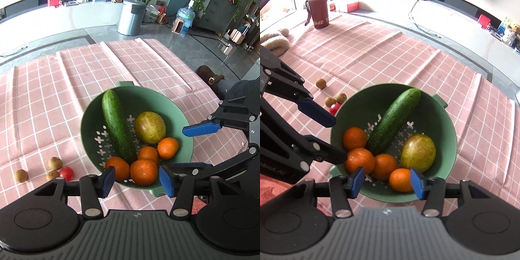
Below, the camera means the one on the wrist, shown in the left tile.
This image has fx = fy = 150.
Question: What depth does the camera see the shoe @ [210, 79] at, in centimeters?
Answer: Roughly 65.4 centimeters from the viewpoint.

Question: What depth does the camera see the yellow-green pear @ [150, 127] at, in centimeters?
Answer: Roughly 27.5 centimeters from the viewpoint.

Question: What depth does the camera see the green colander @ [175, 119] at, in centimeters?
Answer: Roughly 29.6 centimeters from the viewpoint.

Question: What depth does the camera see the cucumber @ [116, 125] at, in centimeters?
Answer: Roughly 25.3 centimeters from the viewpoint.

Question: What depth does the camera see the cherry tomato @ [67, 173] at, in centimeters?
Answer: Roughly 23.8 centimeters from the viewpoint.

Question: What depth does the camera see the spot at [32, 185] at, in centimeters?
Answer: Roughly 22.9 centimeters from the viewpoint.

